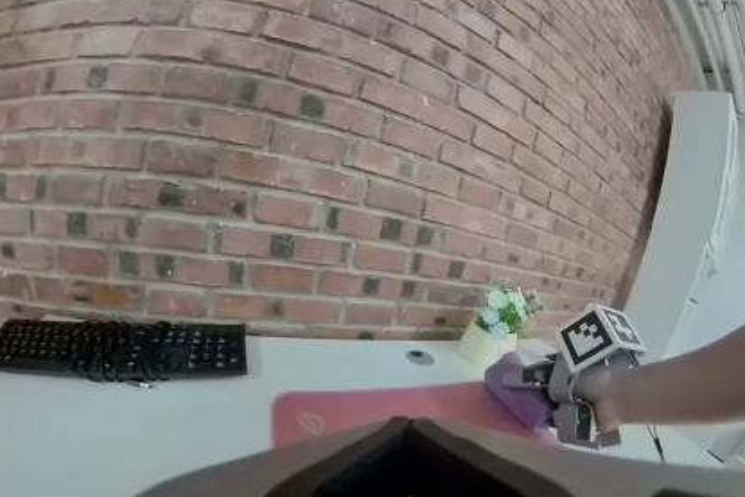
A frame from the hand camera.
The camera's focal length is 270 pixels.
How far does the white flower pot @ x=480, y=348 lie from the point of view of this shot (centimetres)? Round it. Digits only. 55
